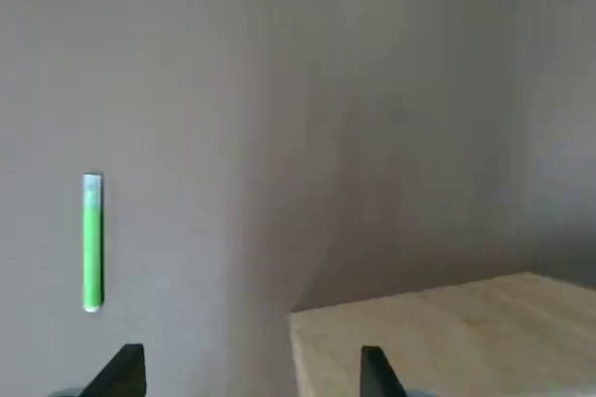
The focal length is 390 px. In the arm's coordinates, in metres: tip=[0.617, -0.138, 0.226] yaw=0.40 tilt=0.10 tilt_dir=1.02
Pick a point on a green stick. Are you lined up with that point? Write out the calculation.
Green stick: at (93, 242)
Where the gripper would land: (252, 263)
Offset right in the image ≈ -0.150 m
Offset up in the image ≈ 0.021 m
Image right, in the arm's axes = (cos(yaw), sin(yaw)) = (cos(0.40), sin(0.40)) = (0.921, 0.389)
Image up, in the arm's axes = (-sin(yaw), cos(yaw)) = (-0.389, 0.921)
Move = offset right · image right + offset up · image up = -0.150 · (0.921, 0.389) + 0.021 · (-0.389, 0.921) = (-0.146, -0.039) m
Target = tip + move = (0.617, -0.138) + (-0.146, -0.039) = (0.471, -0.177) m
Length of the move = √((-0.146)² + (-0.039)²) = 0.151 m
Lined up (within 0.02 m)? 0.151 ≥ 0.02, so no
